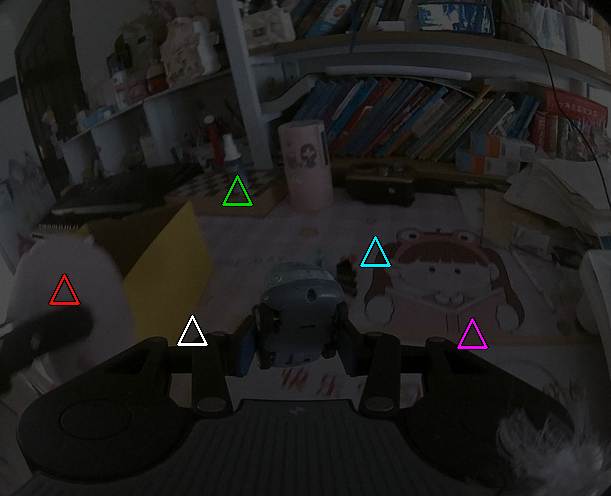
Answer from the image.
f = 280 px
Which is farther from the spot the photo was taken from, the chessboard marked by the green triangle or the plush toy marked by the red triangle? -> The chessboard
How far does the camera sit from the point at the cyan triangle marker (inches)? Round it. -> ~16 inches
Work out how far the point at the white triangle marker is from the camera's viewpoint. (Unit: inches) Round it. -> ~13 inches
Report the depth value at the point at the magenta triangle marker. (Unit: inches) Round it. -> ~10 inches
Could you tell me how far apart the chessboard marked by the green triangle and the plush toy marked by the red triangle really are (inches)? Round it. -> ~18 inches
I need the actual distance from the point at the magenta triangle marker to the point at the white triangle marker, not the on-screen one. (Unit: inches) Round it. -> ~13 inches
